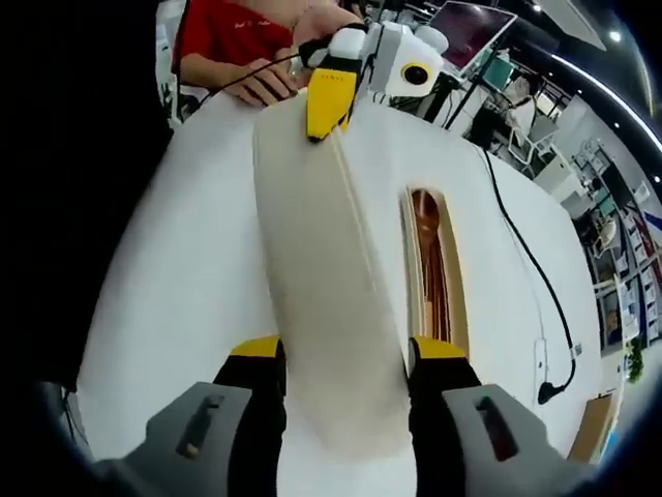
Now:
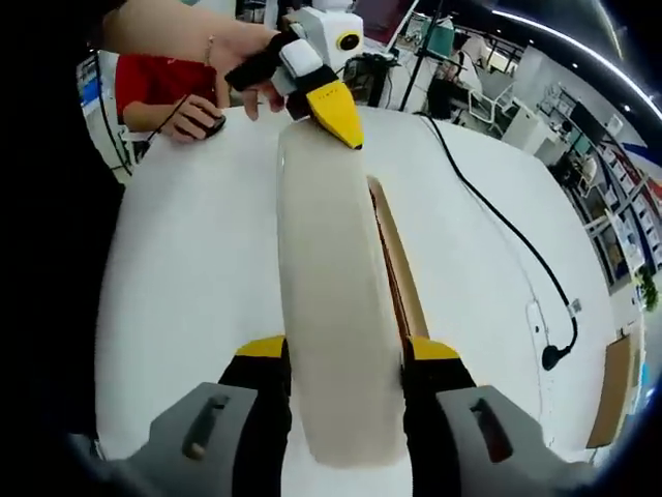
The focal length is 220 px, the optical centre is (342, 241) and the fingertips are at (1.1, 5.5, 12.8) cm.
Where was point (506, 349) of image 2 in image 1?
[512, 377]
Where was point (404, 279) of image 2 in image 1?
[456, 301]
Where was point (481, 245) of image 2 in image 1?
[510, 277]
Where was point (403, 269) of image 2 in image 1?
[456, 290]
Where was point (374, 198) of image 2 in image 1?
[436, 210]
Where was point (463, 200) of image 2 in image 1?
[502, 231]
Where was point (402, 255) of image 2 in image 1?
[457, 274]
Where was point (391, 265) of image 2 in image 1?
[445, 283]
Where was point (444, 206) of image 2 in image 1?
[487, 233]
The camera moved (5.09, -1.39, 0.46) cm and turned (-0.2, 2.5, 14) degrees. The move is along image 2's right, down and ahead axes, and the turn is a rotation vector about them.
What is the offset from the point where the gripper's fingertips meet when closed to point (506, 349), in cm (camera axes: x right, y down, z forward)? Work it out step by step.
Same point in image 1: (512, 377)
Lens distortion: too large to triangulate
Depth ≈ 17.4 cm
Right of the camera ≈ 18.5 cm
Down from the camera ≈ 12.2 cm
From the fingertips = (right, down, depth) − fingertips = (18.5, 12.2, 17.4) − (1.1, 5.5, 12.8) = (17.4, 6.7, 4.6) cm
Would the fingertips close on that exact spot? no
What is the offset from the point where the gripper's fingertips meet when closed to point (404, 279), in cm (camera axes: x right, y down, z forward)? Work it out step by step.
Same point in image 1: (456, 301)
Lens distortion: too large to triangulate
Depth ≈ 18.7 cm
Right of the camera ≈ 5.5 cm
Down from the camera ≈ 3.3 cm
From the fingertips = (right, down, depth) − fingertips = (5.5, 3.3, 18.7) − (1.1, 5.5, 12.8) = (4.4, -2.2, 5.9) cm
Would the fingertips close on that exact spot? no
